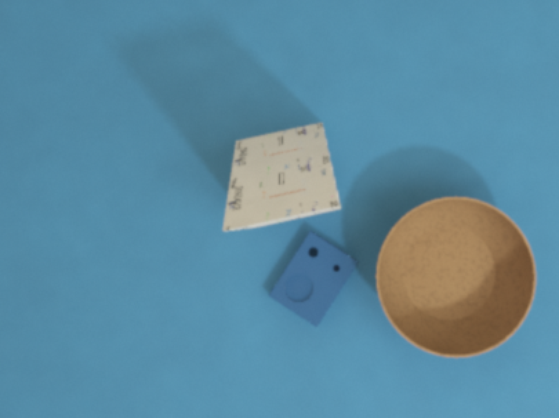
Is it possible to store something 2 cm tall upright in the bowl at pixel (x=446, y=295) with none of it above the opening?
Yep
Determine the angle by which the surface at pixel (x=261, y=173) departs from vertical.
23°
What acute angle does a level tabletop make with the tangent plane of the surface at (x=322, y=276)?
0°
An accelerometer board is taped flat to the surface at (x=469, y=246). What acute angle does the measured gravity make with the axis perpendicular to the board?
0°
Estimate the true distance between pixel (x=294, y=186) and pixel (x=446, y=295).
19 cm
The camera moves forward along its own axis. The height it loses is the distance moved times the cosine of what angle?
5°
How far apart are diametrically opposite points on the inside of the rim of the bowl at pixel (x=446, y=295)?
12 cm
